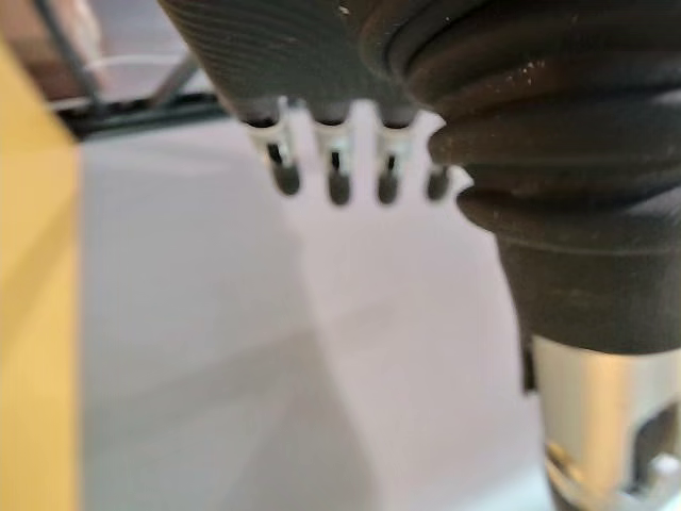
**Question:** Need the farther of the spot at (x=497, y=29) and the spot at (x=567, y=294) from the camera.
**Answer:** The spot at (x=567, y=294).

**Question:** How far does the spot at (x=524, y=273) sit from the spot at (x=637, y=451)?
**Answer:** 2.9 in.

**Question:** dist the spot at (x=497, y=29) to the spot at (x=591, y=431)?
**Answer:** 4.0 in.

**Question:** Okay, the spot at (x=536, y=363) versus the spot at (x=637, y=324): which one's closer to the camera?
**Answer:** The spot at (x=637, y=324).

